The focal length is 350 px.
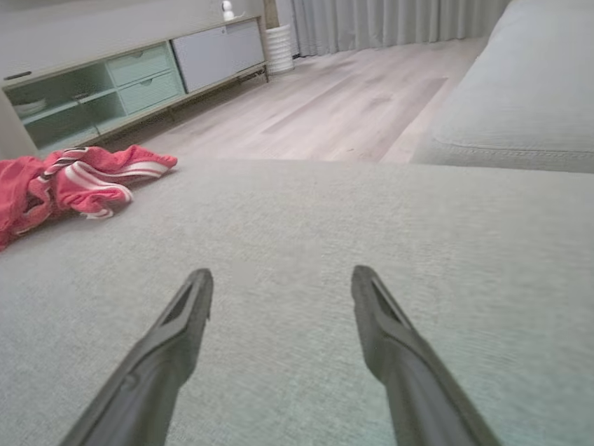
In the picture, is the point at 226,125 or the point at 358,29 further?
the point at 358,29

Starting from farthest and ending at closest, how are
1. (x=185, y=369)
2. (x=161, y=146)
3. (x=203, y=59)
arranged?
(x=203, y=59) → (x=161, y=146) → (x=185, y=369)

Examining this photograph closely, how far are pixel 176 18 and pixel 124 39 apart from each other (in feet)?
1.558

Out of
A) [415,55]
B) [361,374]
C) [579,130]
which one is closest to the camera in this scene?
[361,374]

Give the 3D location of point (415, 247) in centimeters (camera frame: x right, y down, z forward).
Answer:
(7.4, 1.6, 21.8)

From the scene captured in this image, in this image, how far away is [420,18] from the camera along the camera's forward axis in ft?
10.417

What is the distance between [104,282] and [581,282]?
0.980 ft

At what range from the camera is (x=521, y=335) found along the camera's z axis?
0.503 ft

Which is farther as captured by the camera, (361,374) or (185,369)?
(361,374)

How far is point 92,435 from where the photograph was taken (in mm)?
53

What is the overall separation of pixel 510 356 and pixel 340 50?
154.85 inches

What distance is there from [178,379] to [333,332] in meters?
0.111

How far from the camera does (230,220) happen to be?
0.966 feet

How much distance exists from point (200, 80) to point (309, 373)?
98.36 inches

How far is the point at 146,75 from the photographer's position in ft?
6.656

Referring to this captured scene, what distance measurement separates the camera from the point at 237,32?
8.473 feet

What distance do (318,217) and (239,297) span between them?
98 mm

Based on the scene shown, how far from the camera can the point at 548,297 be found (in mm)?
169

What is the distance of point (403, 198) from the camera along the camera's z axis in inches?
10.99

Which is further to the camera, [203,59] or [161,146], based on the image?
[203,59]

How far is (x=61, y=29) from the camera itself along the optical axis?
1.864m

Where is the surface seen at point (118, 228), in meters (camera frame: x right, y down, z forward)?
(-0.174, 0.006, 0.327)

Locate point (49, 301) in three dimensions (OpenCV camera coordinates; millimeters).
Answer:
(-190, 60, 248)
